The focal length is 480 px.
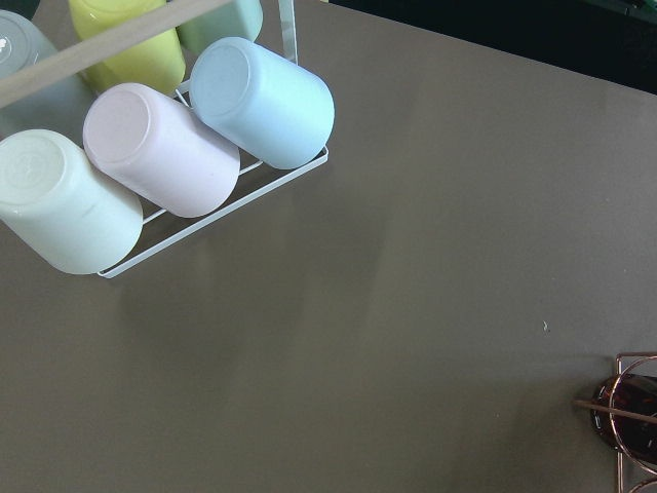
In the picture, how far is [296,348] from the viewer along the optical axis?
409mm

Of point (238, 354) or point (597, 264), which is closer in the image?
point (238, 354)

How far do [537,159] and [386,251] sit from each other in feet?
0.572

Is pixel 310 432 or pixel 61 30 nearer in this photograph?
pixel 310 432

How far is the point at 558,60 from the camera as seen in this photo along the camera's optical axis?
1.690ft

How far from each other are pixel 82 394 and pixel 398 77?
405 mm

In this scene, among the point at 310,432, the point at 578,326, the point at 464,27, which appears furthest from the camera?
the point at 464,27

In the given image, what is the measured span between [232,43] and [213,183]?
0.090 metres

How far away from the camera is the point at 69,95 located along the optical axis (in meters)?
0.323

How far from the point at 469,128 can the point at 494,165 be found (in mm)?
44

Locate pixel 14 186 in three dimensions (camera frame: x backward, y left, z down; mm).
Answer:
(-262, 173, -35)

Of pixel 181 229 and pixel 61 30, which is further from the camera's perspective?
pixel 61 30

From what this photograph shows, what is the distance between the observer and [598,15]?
45.4 cm

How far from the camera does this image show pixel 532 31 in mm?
493

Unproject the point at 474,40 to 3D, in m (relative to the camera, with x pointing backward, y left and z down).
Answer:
(-0.525, -0.160, -0.230)

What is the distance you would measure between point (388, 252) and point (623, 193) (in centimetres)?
23.5

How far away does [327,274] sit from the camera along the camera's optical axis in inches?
16.73

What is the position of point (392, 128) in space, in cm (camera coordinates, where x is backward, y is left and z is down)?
(-46.0, -6.1, -11.6)

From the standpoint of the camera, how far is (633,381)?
378mm

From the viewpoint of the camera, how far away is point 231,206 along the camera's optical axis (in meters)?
0.427

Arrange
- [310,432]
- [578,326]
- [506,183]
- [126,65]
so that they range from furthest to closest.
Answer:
[506,183], [578,326], [310,432], [126,65]

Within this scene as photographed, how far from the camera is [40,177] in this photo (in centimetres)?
26.5

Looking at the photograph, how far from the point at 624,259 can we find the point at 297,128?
33.1 cm
